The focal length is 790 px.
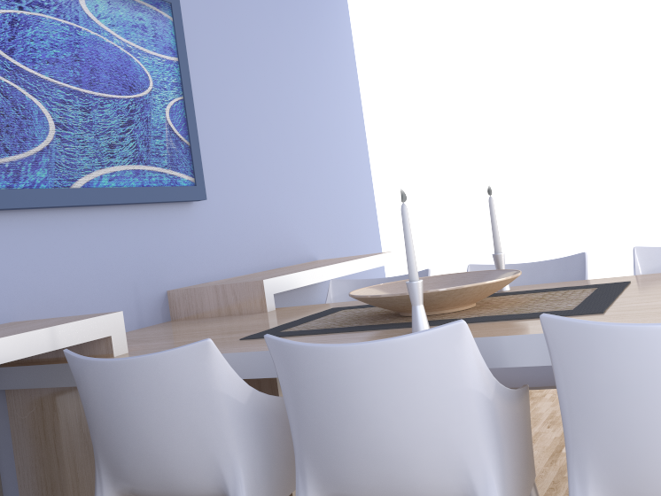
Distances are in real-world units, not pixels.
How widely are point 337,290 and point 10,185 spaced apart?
1334 millimetres

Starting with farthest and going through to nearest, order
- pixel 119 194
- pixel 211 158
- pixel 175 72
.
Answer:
pixel 211 158, pixel 175 72, pixel 119 194

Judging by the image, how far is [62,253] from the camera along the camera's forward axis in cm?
271

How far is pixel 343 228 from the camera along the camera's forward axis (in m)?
4.65

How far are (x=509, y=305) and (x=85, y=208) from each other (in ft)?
5.12

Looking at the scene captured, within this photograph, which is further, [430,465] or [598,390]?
[430,465]

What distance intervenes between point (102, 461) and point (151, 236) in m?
1.35

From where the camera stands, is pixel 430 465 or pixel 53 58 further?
pixel 53 58

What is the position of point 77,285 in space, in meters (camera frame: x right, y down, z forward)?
(-0.88, 0.13, 2.75)

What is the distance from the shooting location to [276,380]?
2.97 m

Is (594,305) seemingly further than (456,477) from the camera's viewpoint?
Yes

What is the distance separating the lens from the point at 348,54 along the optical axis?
500 centimetres

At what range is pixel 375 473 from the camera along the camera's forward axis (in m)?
1.55

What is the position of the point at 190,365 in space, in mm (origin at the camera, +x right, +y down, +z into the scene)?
(-303, 254, 1715)

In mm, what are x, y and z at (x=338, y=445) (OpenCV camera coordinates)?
(17, 389, 1564)

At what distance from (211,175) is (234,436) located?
1.95 metres

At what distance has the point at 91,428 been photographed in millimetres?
1902

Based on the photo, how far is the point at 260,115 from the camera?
3.95 metres

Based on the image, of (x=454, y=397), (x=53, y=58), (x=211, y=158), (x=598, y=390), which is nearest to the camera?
(x=598, y=390)

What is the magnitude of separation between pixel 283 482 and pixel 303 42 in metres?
3.10

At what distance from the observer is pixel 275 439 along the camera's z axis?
187cm

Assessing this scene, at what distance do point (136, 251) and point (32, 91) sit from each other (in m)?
0.74

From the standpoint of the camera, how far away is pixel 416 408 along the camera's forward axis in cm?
148
